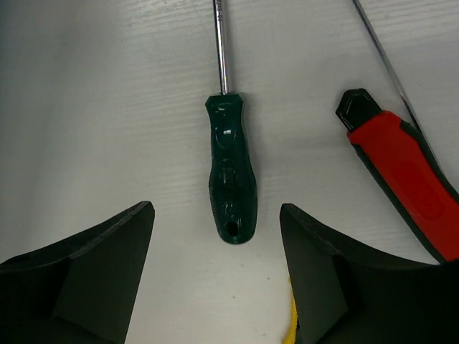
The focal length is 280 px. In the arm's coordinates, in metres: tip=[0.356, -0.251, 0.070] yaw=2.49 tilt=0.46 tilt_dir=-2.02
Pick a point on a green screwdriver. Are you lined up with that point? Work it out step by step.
Green screwdriver: pixel (232, 180)
Going straight down, the gripper lands at: (220, 190)
Gap right in the picture ≈ 0.007 m
Gap up in the picture ≈ 0.006 m
Picture right, in the arm's axes = (cos(yaw), sin(yaw)) = (cos(2.49), sin(2.49)) = (-0.795, 0.606)
Picture up, in the arm's axes = (-sin(yaw), cos(yaw)) = (-0.606, -0.795)
Move = gap right * picture right + gap up * picture up = 0.007 * (-0.795, 0.606) + 0.006 * (-0.606, -0.795) = (-0.009, -0.001) m
Target = tip + move = (0.356, -0.251) + (-0.009, -0.001) = (0.347, -0.252) m
Distance to move = sqrt((-0.009)^2 + (-0.001)^2) = 0.009 m
Lined up (within 0.02 m)? 0.009 < 0.02, so yes
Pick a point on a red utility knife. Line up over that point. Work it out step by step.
Red utility knife: pixel (391, 147)
Going straight down, the gripper lands at: (220, 190)
Gap right in the picture ≈ 0.092 m
Gap up in the picture ≈ 0.029 m
Picture right, in the arm's axes = (cos(yaw), sin(yaw)) = (cos(2.49), sin(2.49)) = (-0.795, 0.606)
Picture up, in the arm's axes = (-sin(yaw), cos(yaw)) = (-0.606, -0.795)
Move = gap right * picture right + gap up * picture up = 0.092 * (-0.795, 0.606) + 0.029 * (-0.606, -0.795) = (-0.091, 0.033) m
Target = tip + move = (0.356, -0.251) + (-0.091, 0.033) = (0.265, -0.218) m
Distance to move = sqrt((-0.091)^2 + 0.033^2) = 0.097 m
Lined up before moving (within 0.02 m)? 0.097 >= 0.02, so no
